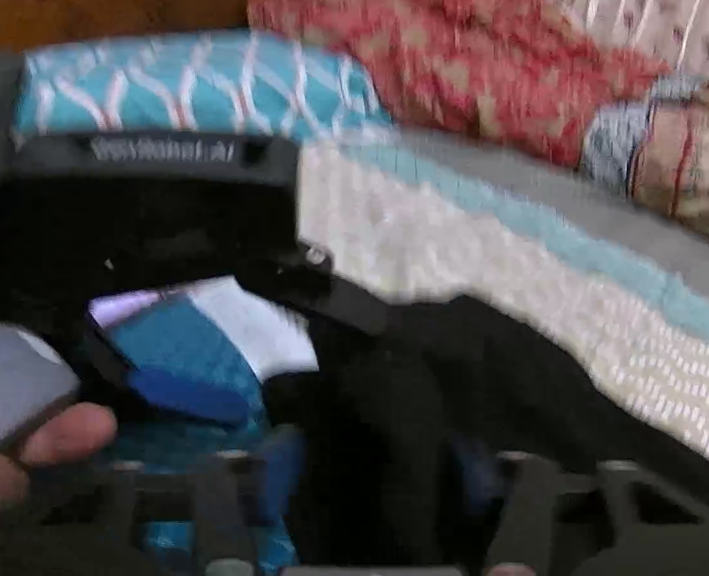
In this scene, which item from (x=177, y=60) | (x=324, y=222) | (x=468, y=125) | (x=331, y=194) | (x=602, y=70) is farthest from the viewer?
(x=602, y=70)

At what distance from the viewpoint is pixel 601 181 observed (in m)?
0.583

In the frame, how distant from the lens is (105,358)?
0.567ft

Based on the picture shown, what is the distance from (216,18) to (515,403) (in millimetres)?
897

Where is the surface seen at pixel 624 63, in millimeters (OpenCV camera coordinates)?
(538, -465, 782)

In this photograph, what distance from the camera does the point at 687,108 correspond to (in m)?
0.670

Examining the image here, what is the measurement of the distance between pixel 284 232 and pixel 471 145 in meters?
0.609

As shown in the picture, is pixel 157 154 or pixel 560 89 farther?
pixel 560 89

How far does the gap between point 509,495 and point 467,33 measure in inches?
37.87

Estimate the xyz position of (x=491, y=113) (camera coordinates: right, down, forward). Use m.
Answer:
(0.203, -0.265, 0.667)

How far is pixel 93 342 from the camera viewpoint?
168 millimetres

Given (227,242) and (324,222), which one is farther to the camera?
(324,222)

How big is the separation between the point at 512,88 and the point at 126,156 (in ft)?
2.323

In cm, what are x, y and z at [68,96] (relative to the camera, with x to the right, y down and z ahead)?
(-34.4, -23.5, 46.9)

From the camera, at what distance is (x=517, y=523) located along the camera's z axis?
6.5 cm

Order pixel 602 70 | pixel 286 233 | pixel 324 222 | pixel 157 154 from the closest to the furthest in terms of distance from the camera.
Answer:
pixel 157 154, pixel 286 233, pixel 324 222, pixel 602 70

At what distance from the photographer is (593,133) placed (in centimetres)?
58.4

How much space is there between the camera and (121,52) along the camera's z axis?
597 millimetres

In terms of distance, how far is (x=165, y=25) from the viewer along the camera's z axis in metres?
0.740

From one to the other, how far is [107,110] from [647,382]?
56.7 cm

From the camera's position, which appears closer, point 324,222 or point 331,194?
point 324,222

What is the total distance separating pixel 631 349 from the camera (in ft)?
0.984

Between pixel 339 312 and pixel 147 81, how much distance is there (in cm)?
49.2
